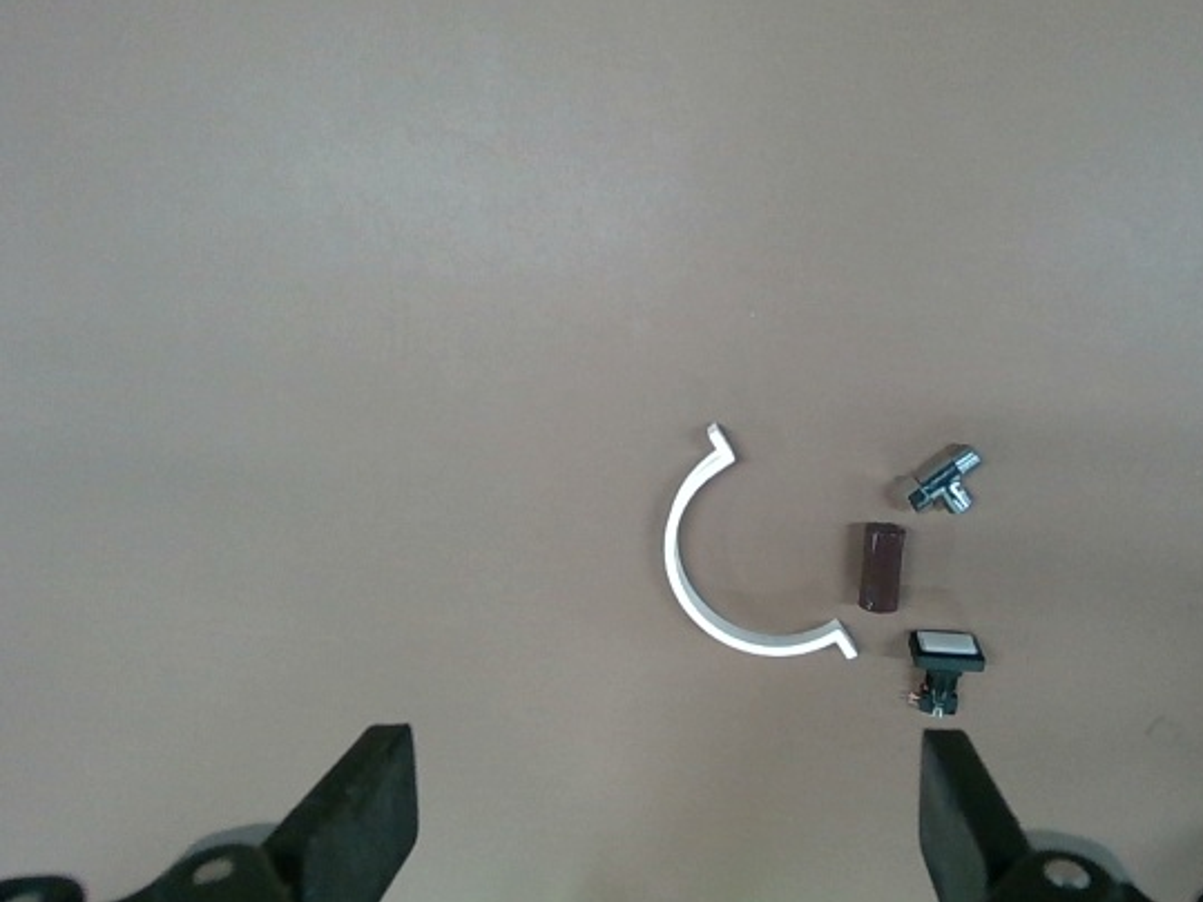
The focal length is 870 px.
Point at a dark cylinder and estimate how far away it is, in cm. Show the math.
Position in the image: (880, 581)
Opposite edges: (878, 612), (885, 523)
Size in the image = sqrt((885 - 878)^2 + (612 - 523)^2) = 89 px
Physical size ≈ 6.6 cm
Depth = focal length * physical size / size in the image = 870 * 6.6 / 89 = 64.5 cm
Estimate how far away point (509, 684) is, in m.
0.68
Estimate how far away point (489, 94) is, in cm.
59.4
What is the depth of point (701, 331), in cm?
61.9
